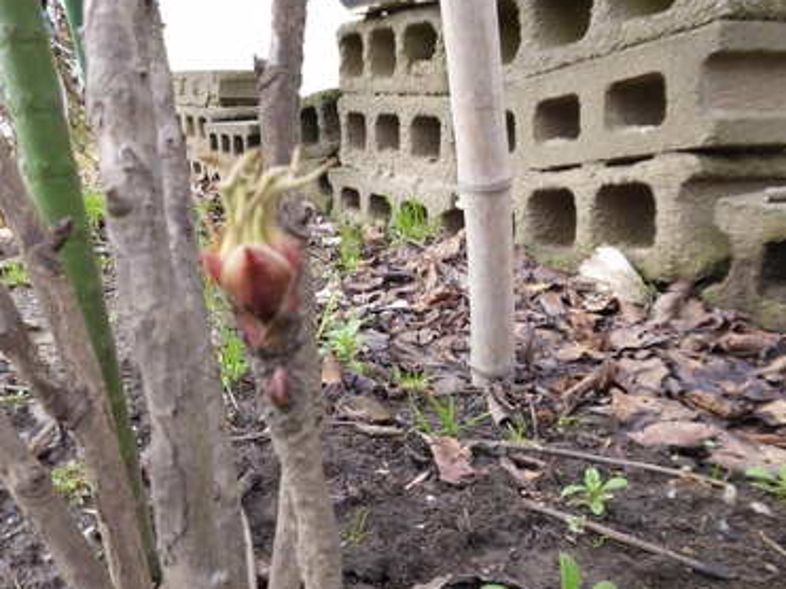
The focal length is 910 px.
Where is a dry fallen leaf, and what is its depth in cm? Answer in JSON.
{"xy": [674, 435], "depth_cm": 67.3}
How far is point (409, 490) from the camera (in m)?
0.631
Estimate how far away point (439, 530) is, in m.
0.583
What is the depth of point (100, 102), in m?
0.352
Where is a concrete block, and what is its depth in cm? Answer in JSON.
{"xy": [645, 208], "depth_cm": 98.0}
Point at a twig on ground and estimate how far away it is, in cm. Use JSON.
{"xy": [596, 458], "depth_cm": 65.1}
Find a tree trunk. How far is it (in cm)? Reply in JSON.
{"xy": [206, 350], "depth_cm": 43.8}
